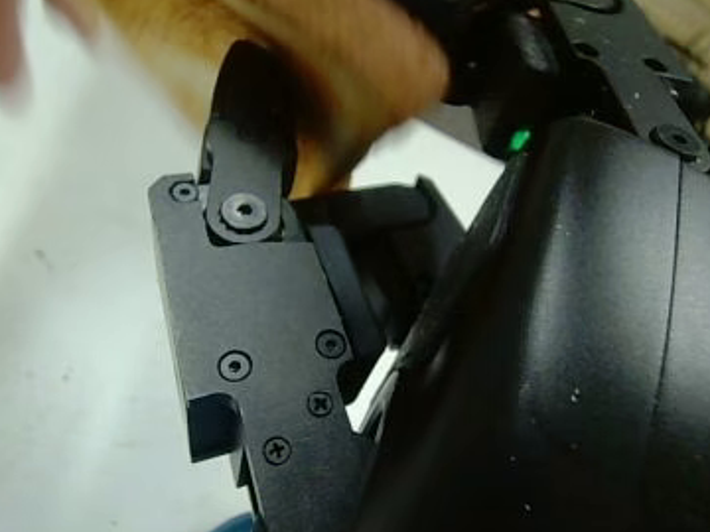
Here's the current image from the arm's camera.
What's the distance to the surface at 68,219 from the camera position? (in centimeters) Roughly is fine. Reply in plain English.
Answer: The z-distance from the camera to the surface at 68,219 is 29 cm.
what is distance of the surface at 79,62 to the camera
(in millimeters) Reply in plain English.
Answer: From where the picture was taken, the surface at 79,62 is about 347 mm away.
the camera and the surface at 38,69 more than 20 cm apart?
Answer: yep
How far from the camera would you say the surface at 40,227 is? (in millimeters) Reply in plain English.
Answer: From the lens, the surface at 40,227 is about 276 mm away.
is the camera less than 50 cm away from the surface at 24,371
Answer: yep
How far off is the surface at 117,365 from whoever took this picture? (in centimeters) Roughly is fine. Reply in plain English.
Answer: The camera is separated from the surface at 117,365 by 26 cm.
